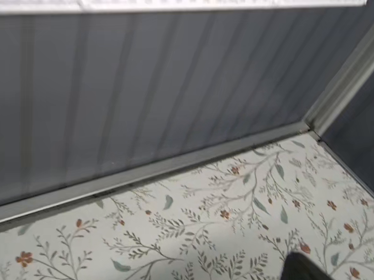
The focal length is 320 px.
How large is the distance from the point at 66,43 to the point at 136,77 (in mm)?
107

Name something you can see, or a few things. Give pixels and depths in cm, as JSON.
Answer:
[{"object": "back wall", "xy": [16, 98], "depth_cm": 30.1}]

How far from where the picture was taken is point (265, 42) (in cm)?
47.7

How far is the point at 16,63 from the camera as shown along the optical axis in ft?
0.90

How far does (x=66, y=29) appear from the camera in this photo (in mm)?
278

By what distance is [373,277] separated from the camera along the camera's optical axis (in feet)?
1.89

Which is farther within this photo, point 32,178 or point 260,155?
point 260,155

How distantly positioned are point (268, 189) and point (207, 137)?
0.13 meters

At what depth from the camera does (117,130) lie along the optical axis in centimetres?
43.1

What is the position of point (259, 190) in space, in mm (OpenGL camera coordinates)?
(116, -77, -604)

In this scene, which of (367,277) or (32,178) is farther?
(367,277)

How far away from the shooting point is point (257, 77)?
0.54 meters

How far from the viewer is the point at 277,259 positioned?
1.745 feet

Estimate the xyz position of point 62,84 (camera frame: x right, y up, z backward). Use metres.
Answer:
(-0.134, 0.055, -0.322)

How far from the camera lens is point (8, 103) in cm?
30.0

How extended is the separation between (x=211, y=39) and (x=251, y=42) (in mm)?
78

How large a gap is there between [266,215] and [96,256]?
0.930ft

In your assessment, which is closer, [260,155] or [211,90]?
[211,90]
